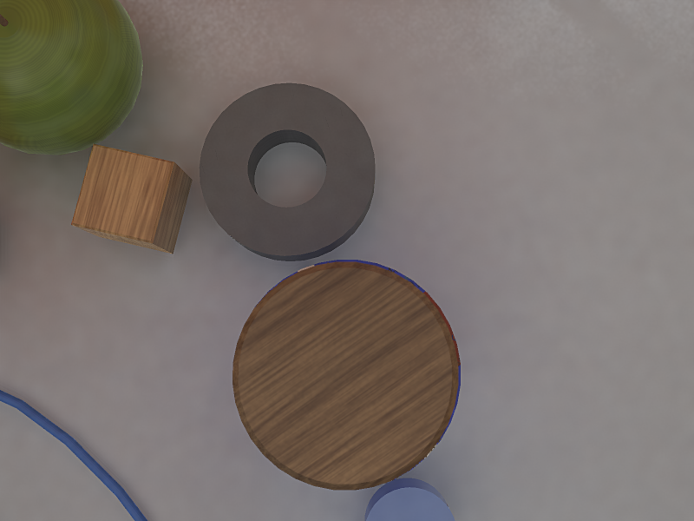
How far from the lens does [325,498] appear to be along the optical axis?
31.5cm

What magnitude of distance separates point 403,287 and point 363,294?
1.2 centimetres

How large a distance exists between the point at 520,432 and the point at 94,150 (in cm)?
20.4

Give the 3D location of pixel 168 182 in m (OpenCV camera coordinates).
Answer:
(-0.069, -0.030, 0.300)

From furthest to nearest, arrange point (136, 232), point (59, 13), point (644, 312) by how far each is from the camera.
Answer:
point (644, 312) > point (136, 232) > point (59, 13)

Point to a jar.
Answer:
(346, 374)

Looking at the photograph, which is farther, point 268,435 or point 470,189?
point 470,189

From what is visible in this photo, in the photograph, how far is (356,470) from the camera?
8.51 inches

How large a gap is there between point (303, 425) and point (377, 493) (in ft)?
0.34

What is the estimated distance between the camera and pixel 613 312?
321 millimetres

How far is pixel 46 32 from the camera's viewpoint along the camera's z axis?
10.70 inches

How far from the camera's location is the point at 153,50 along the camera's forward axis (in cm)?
34.0

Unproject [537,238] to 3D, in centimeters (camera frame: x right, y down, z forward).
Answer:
(8.0, -0.9, 32.5)

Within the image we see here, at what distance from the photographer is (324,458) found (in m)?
0.22

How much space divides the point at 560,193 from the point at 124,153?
7.06 inches

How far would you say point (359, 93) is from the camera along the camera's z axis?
1.099 feet

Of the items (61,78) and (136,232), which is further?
(136,232)

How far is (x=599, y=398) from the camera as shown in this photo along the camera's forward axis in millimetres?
317
